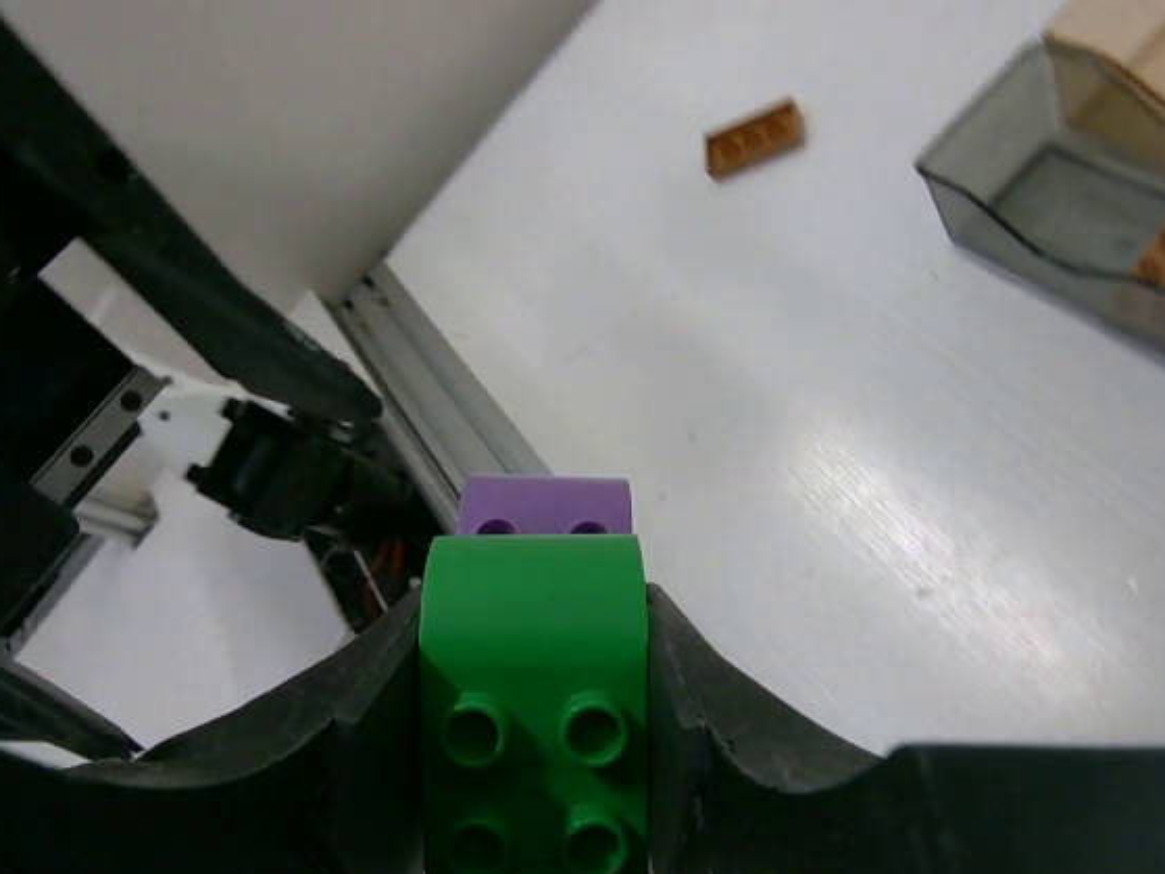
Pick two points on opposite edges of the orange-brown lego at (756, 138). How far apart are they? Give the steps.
True span ≈ 6.4 cm
Edges: (708, 161), (801, 119)
Span in pixels = √((801 - 708)² + (161 - 119)²) = 102 px
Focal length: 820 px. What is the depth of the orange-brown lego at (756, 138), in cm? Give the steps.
Depth = focal length · true span / span in pixels = 820 · 6.4 / 102 = 51.5 cm
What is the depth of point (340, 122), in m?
0.710
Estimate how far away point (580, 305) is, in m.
0.590
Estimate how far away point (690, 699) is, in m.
0.090
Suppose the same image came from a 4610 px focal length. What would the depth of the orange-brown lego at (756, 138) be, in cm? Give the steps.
Depth = focal length · true span / span in pixels = 4610 · 6.4 / 102 = 289.3 cm
